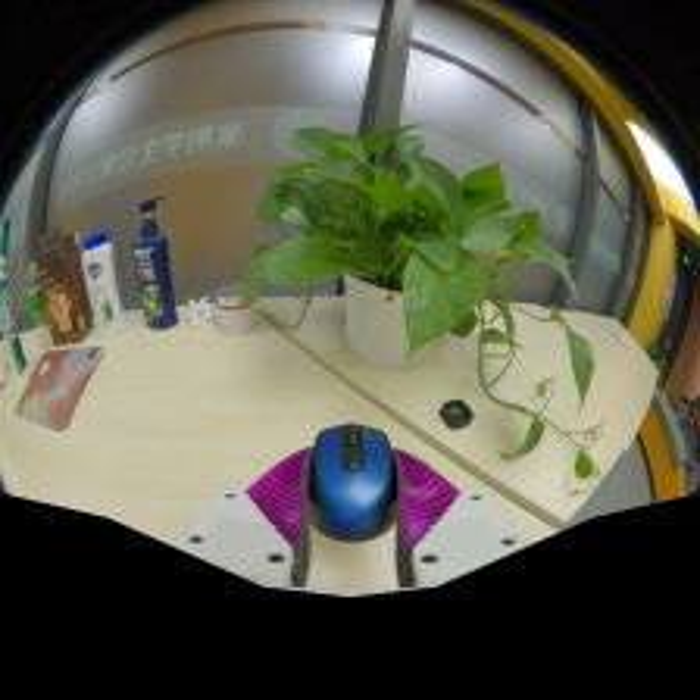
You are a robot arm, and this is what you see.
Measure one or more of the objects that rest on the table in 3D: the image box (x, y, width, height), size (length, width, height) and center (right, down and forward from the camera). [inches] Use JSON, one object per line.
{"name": "small black object", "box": [441, 400, 31, 28], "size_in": [1.5, 1.3, 0.9], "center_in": [5.4, 3.5, 13.1]}

